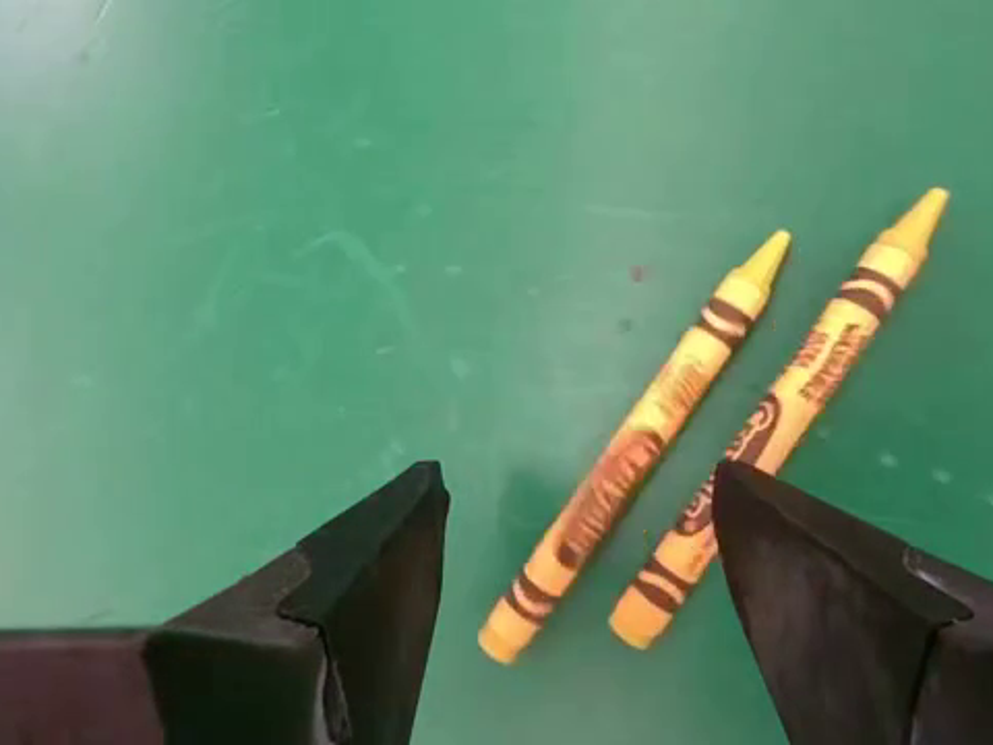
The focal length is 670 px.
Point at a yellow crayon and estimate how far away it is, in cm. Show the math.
Position in the image: (729, 313)
Edge pixels: (490, 656), (785, 234)
Size in pixels = sqrt((785 - 490)^2 + (656 - 234)^2) = 515 px
Physical size: about 9.4 cm
Depth = focal length * physical size / size in pixels = 670 * 9.4 / 515 = 12.2 cm
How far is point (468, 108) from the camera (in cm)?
15.0
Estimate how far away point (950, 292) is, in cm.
11.7
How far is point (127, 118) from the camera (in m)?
0.181
